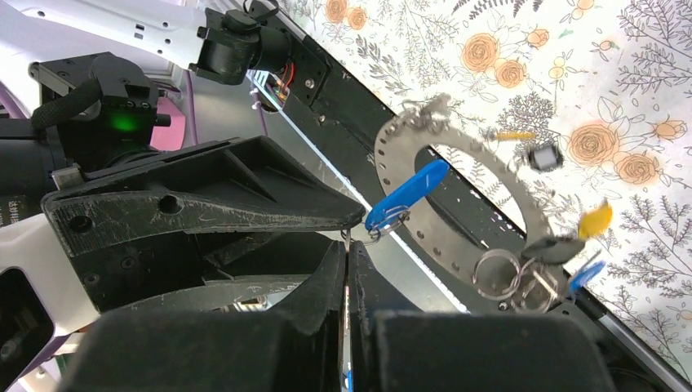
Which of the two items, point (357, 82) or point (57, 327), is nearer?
point (57, 327)

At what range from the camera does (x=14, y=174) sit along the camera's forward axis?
7.29 inches

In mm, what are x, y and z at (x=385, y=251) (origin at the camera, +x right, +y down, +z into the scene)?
(52, 75, 509)

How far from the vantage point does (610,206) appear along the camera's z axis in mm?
335

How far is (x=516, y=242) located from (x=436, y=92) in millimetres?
196

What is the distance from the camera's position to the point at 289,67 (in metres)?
0.55

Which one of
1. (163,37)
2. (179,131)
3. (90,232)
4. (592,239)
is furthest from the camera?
(179,131)

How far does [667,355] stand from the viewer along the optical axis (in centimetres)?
33.0

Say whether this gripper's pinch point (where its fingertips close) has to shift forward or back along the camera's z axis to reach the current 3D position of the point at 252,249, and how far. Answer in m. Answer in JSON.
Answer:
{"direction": "forward", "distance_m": 0.028}

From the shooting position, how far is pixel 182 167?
0.16 meters

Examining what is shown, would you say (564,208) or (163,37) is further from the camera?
(163,37)

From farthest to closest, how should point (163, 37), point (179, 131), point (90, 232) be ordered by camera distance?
1. point (179, 131)
2. point (163, 37)
3. point (90, 232)

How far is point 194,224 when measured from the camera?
0.15 meters

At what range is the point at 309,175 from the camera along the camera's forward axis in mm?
175

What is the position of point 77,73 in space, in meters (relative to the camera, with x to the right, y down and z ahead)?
(-0.192, -0.089, 0.247)

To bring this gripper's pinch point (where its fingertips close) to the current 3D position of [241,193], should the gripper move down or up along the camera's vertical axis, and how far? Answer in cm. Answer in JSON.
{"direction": "up", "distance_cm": 2.2}

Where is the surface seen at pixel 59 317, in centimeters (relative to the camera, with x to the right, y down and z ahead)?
(-12.8, 5.2, 15.4)

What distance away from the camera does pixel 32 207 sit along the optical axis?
19.0 centimetres

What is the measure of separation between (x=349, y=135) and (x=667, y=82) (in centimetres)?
34.2

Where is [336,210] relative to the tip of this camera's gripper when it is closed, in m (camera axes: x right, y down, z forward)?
(-0.005, -0.014, 0.006)

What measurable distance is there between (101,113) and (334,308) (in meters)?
0.23

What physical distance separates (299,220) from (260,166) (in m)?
0.05

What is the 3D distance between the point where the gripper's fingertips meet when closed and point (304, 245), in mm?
36

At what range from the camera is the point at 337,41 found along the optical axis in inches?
19.38

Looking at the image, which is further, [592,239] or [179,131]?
[179,131]

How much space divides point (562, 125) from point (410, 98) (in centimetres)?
17.4

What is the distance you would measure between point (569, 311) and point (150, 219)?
39.3 centimetres
